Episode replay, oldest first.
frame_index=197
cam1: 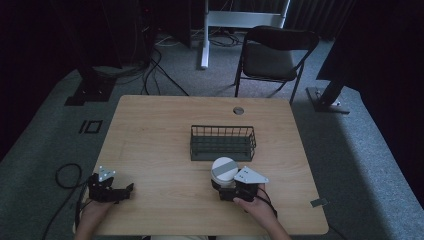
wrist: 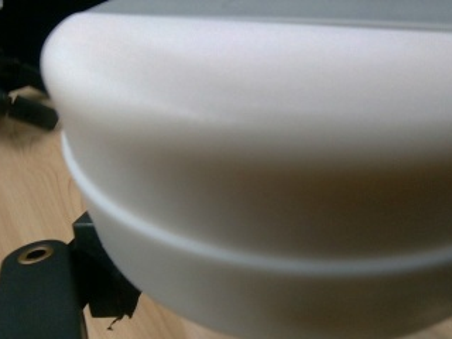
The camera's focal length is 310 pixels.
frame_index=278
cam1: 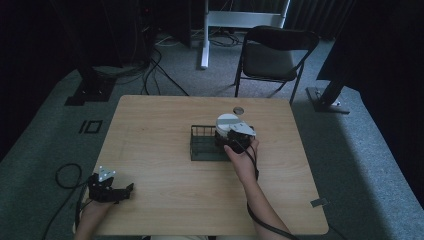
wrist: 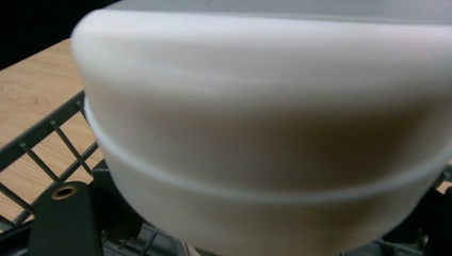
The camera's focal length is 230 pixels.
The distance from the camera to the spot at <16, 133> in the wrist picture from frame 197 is 13.4 in.
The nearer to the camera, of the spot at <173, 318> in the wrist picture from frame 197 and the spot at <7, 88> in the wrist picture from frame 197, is the spot at <173, 318> in the wrist picture from frame 197.
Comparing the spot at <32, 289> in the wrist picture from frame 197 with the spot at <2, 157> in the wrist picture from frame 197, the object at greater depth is the spot at <2, 157> in the wrist picture from frame 197.
